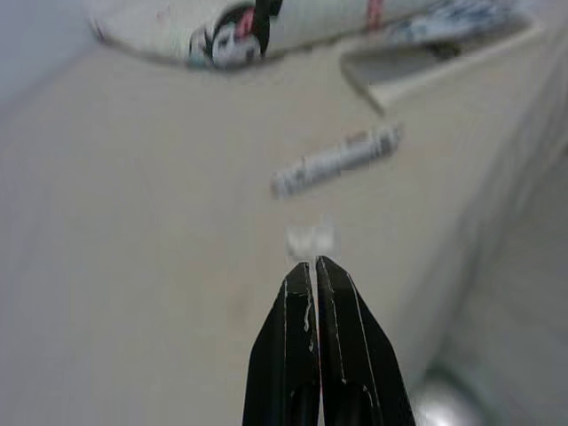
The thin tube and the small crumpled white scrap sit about 9.1 centimetres from each other.
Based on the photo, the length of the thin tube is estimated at 14.8 centimetres.
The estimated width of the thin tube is 2.7 centimetres.
